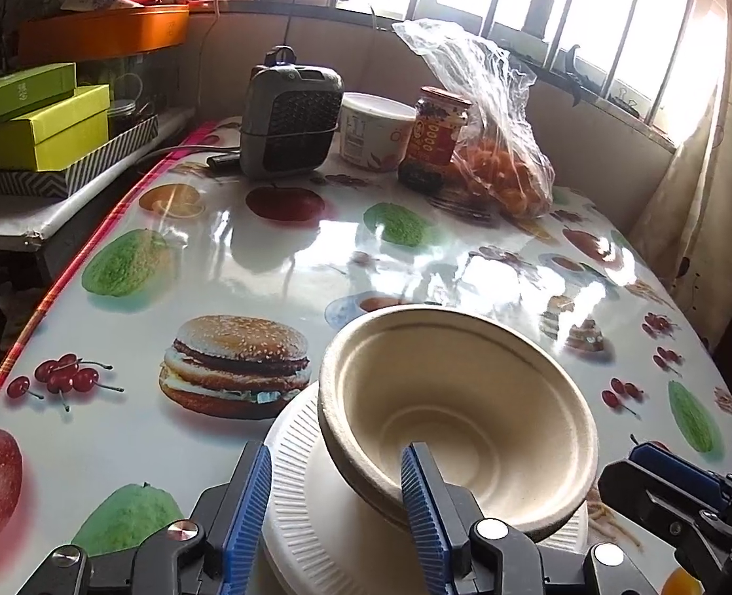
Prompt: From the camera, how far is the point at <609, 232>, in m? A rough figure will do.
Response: 0.59 metres

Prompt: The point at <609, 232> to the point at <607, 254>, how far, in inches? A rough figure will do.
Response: 4 inches

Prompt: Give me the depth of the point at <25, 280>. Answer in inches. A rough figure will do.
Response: 19 inches

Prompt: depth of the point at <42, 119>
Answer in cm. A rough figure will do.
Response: 31 centimetres

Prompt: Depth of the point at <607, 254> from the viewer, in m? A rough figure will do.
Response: 0.53 metres

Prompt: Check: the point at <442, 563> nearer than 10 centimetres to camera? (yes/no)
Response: yes

